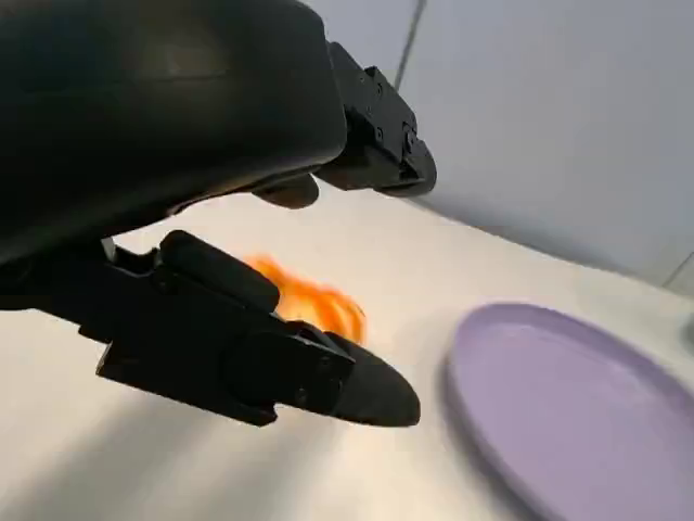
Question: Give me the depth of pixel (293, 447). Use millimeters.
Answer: Maybe 222mm.

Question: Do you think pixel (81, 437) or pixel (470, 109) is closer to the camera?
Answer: Looks like pixel (81, 437).

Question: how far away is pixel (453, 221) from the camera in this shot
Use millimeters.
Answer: It's roughly 514mm from the lens.

